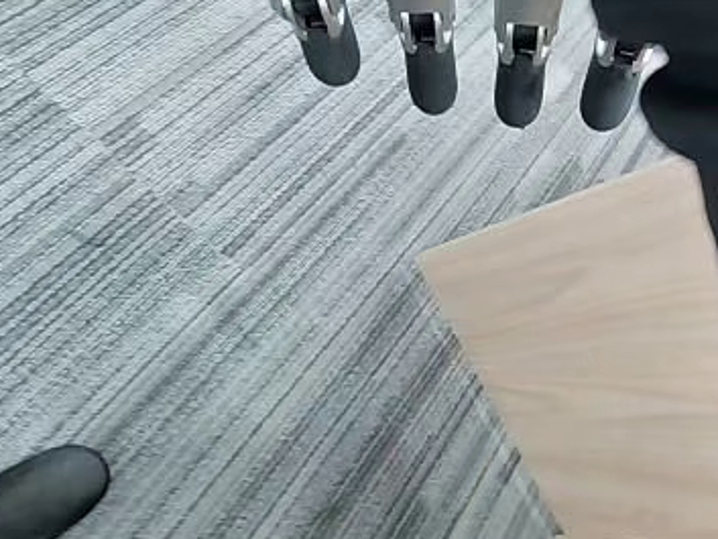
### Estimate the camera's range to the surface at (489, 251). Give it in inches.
23.5

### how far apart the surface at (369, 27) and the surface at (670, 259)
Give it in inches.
20.0

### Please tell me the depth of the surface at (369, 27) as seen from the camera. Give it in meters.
0.794

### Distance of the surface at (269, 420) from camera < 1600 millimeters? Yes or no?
yes

